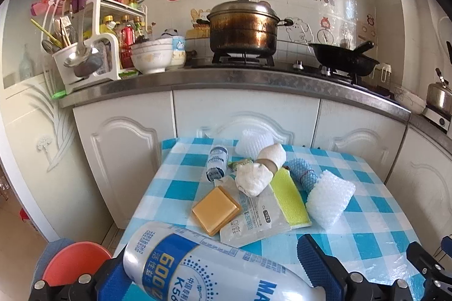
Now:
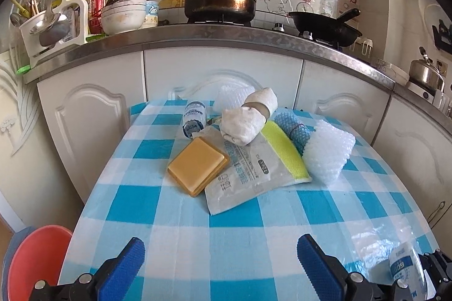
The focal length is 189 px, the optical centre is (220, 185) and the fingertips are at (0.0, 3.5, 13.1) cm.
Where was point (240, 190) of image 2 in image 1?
[246, 235]
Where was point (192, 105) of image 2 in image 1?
[215, 151]
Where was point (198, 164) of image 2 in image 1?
[216, 210]
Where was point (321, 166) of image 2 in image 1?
[321, 212]
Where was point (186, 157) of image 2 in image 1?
[207, 204]
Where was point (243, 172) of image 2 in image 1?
[250, 220]
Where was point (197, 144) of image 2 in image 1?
[216, 193]
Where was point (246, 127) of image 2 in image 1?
[255, 184]
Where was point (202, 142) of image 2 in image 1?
[220, 192]
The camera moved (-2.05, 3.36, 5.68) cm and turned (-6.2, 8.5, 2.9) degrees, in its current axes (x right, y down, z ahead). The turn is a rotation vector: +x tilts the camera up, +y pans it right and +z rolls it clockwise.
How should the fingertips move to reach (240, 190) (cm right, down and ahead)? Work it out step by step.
In image 1: (246, 235)
Lens distortion: small
Corrected for the turn = (246, 235) rotated by (6.2, -8.5, -2.9) degrees = (219, 213)
Disparity in y = 213 - 190 = 23 px
Pixels from centre = 213 - 185 = 28 px
Depth = (focal length * move down - pixels from centre * move ahead) / disparity = (189 * 3.36 - 28 * 5.68) / 23 = (635.04 - 159.04) / 23 = 476 / 23 = 20.7 cm
Right of the camera = (x - centre x) * depth / focal length = (240 - 220) * 20.7 / 189 = 2.2 cm
Down from the camera = (y - centre y) * depth / focal length = (190 - 185) * 20.7 / 189 = 0.5 cm
Offset = (right, down, depth) - fingertips = (2.2, 0.5, 20.7) - (0.0, 3.5, 13.1) = (2.2, -3.0, 7.6) cm
Between the fingers? no
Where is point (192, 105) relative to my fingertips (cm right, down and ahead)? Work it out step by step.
In image 1: (215, 151)
Lens distortion: too large to triangulate
Depth by eye: about 31.1 cm
Right of the camera: about -4.9 cm
Down from the camera: about -14.1 cm
Offset = (right, down, depth) - fingertips = (-4.9, -14.1, 31.1) - (0.0, 3.5, 13.1) = (-4.9, -17.6, 18.0) cm
Between the fingers? no
